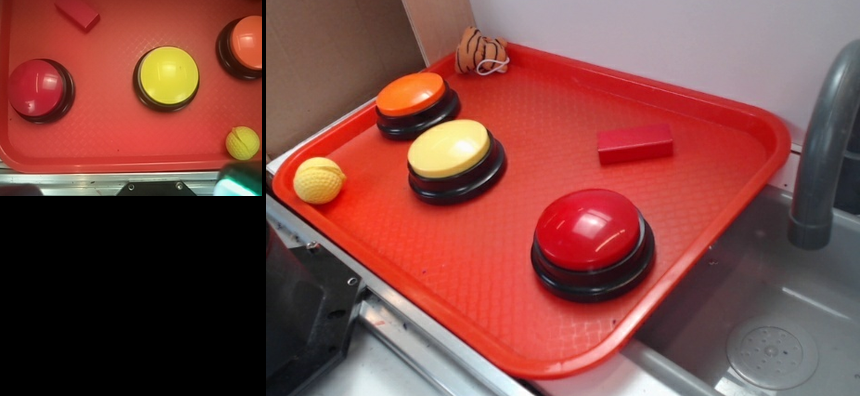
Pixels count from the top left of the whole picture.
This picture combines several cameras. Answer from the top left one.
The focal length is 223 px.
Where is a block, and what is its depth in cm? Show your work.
Position in the image: (77, 11)
Edge pixels: (69, 20), (84, 2)
Apparent span = sqrt((84 - 69)**2 + (20 - 2)**2) = 23 px
Physical span ~ 3.2 cm
Depth = focal length * physical span / apparent span = 223 * 3.2 / 23 = 31.0 cm
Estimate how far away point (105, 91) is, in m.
0.297
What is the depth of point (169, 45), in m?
0.304
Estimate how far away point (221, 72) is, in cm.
30.1
